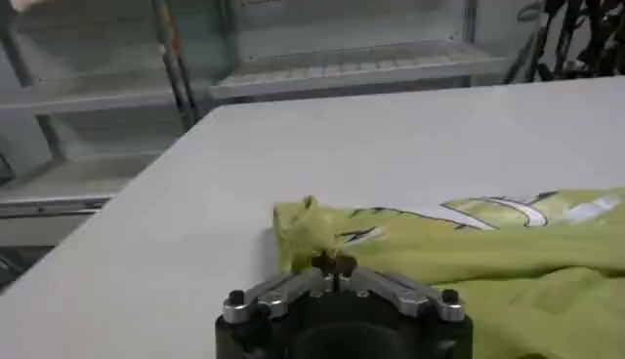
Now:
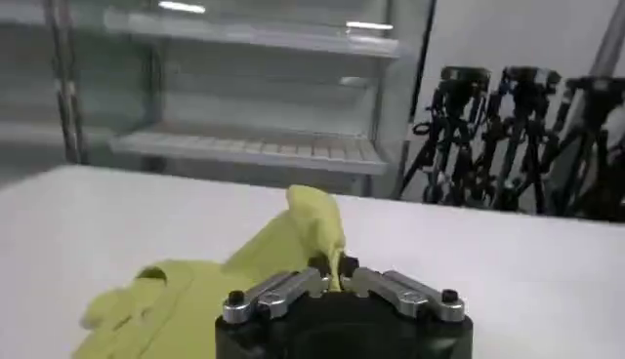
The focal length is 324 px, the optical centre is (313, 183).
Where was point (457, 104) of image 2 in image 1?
out of view
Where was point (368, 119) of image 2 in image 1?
[460, 16]
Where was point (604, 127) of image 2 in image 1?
out of view
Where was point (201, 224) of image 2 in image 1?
[405, 131]
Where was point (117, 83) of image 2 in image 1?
[201, 28]
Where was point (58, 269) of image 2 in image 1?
[319, 185]
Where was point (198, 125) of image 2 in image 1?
[278, 60]
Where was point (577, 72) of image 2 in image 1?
out of view
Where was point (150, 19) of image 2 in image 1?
out of view
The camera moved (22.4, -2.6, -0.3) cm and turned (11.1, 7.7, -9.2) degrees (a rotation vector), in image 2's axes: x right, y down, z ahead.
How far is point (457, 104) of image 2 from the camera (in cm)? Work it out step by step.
In image 1: out of view, so can't triangulate
Depth ≈ 112.2 cm
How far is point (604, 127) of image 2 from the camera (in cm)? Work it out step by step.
In image 1: out of view, so can't triangulate
Depth ≈ 118.1 cm
